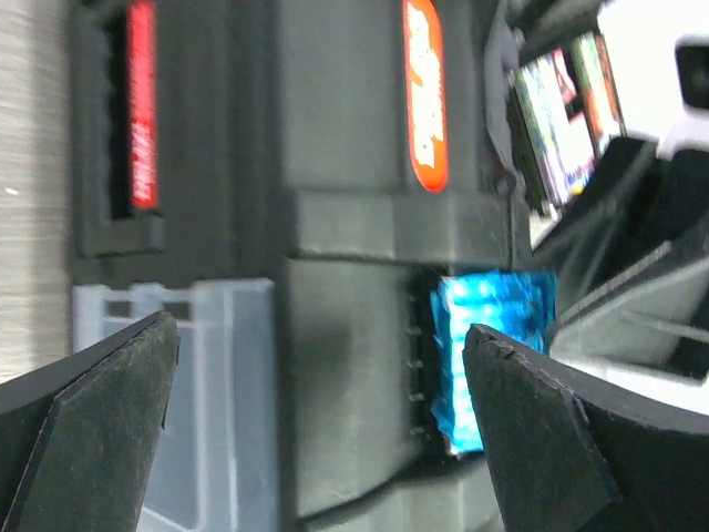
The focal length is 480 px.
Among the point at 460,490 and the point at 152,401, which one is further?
the point at 460,490

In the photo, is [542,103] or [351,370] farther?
[542,103]

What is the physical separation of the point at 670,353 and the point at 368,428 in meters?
0.150

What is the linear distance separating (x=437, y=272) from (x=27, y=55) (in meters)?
0.282

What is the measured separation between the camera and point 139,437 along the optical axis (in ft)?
0.363

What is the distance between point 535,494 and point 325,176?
0.107 meters

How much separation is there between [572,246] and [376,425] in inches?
5.52

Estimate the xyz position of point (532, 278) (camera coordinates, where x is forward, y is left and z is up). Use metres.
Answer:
(0.212, -0.077, -0.006)

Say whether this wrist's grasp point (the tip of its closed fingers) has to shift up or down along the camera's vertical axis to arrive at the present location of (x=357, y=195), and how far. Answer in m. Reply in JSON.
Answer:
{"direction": "up", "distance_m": 0.042}

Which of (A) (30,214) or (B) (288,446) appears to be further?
(A) (30,214)

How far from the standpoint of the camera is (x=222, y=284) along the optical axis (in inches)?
6.30

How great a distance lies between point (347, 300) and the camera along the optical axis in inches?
6.46

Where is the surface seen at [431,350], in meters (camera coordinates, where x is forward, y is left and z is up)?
(0.185, -0.029, -0.033)

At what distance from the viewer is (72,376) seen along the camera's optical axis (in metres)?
0.088

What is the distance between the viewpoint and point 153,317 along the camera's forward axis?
13.2 centimetres

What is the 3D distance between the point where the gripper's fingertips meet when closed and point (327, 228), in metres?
0.031

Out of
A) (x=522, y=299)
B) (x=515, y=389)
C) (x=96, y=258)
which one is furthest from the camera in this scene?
(x=96, y=258)

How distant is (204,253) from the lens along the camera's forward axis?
6.78 inches

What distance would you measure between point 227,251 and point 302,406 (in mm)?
58

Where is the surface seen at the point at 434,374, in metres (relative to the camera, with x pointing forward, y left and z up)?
(0.185, -0.030, -0.041)

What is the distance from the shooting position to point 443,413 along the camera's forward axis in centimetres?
18.3

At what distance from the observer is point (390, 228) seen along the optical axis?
0.559 ft

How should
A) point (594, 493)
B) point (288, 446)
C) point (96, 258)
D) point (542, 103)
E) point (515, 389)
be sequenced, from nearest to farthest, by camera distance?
point (594, 493)
point (515, 389)
point (288, 446)
point (96, 258)
point (542, 103)

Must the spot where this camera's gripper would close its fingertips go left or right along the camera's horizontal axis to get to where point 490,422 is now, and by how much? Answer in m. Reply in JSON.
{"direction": "right", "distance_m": 0.045}

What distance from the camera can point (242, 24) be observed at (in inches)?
6.29

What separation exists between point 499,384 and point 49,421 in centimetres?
9.4

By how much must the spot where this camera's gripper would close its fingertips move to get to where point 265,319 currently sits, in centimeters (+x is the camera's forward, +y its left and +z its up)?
(0.6, 1.8, 0.1)
